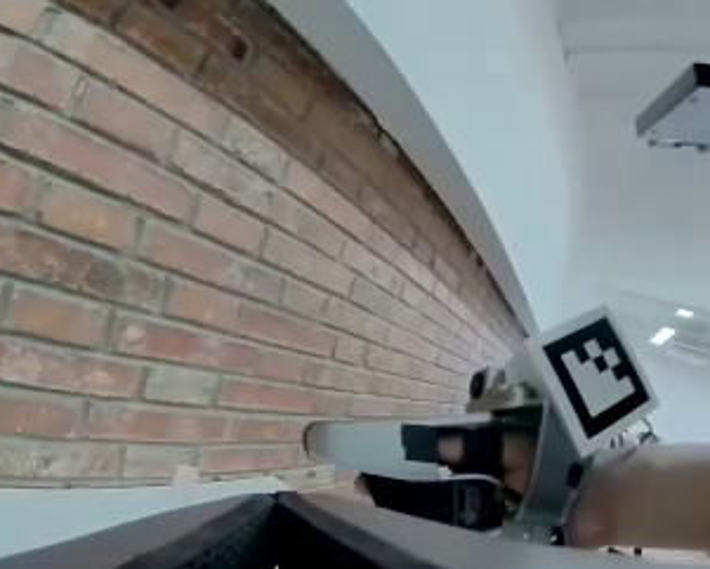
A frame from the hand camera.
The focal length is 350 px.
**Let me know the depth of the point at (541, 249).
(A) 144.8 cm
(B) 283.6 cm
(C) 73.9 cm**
A

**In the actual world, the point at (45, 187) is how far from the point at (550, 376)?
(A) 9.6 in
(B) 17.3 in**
B

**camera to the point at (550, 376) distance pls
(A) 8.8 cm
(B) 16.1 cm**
B

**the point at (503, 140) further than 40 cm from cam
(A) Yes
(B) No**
A

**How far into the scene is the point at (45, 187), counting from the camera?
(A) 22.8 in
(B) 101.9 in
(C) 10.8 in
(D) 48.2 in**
C

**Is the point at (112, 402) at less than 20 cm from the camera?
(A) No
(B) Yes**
A

